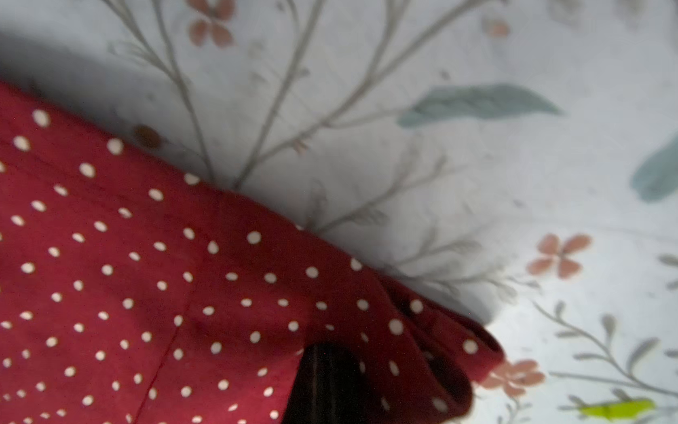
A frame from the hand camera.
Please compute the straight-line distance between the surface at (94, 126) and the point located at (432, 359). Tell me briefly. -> Around 115 millimeters.
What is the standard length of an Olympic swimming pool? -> An Olympic swimming pool is 50 metres long.
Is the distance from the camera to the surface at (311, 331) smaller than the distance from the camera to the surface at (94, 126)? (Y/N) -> N
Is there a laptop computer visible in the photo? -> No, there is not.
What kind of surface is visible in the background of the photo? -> The background is a pale surface printed with flowers, leaves and branches.
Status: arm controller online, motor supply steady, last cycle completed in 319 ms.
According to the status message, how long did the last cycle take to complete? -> The last cycle took 319 ms to complete.
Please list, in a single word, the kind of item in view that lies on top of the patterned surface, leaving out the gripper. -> Garment
